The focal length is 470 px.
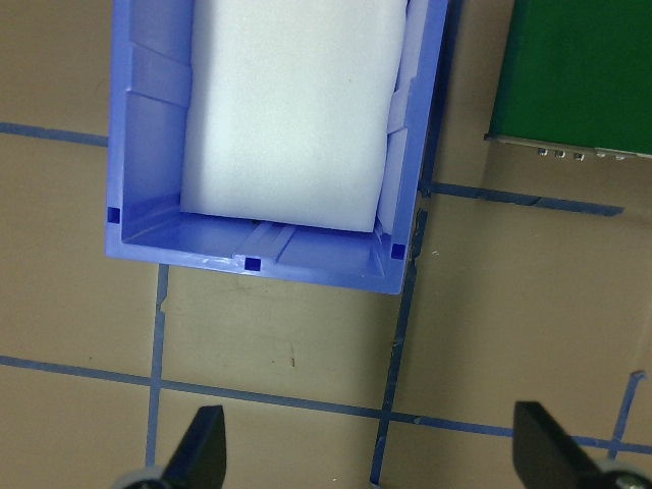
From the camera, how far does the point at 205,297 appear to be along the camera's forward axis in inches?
18.37

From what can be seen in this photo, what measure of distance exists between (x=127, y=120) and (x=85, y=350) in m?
0.29

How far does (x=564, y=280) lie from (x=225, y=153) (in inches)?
13.21

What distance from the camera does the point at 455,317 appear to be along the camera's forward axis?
0.46 m

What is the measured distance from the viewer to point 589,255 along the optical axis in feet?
1.45

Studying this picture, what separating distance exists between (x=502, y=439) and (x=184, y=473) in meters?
0.46

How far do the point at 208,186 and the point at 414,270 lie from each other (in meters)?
0.20

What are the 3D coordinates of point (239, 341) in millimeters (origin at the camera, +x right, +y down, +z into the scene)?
(-91, 97, 474)

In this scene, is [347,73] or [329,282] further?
[347,73]

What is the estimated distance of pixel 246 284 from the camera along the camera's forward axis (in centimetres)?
46.2

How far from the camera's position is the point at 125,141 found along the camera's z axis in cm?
30.6

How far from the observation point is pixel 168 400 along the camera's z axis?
0.49 meters

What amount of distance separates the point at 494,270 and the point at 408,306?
0.291ft

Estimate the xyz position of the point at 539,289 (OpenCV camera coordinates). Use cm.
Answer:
(20.0, 4.3, 45.1)

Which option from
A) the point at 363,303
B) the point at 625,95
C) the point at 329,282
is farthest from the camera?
the point at 363,303

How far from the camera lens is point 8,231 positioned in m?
0.46

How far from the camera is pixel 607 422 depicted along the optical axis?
47.5 cm

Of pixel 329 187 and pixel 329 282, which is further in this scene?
pixel 329 187

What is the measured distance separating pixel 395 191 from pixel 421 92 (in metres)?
0.07

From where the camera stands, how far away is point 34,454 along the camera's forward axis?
512 mm

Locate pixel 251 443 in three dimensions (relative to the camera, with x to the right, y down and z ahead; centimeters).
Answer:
(-8.3, 21.0, 49.7)

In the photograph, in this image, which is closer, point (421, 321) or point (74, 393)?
point (421, 321)

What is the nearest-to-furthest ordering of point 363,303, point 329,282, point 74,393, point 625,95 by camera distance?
point 329,282, point 625,95, point 363,303, point 74,393
